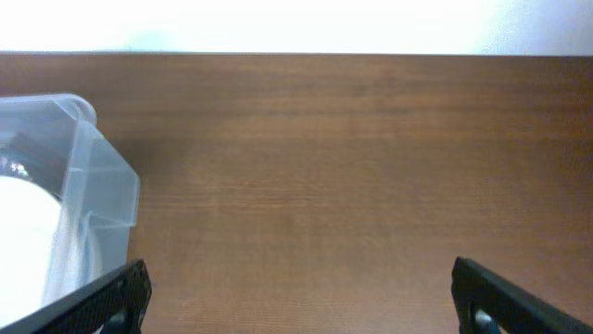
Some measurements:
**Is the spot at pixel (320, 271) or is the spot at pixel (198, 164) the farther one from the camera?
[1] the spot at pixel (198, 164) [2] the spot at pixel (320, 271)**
1

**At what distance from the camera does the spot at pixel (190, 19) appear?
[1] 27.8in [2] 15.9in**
2

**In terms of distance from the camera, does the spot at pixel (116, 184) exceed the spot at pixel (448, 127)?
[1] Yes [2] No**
2

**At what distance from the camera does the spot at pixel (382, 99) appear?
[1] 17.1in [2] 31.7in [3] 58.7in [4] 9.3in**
1

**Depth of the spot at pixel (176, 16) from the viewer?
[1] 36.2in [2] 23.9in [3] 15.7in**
3

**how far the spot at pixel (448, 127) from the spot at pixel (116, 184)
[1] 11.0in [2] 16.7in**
2

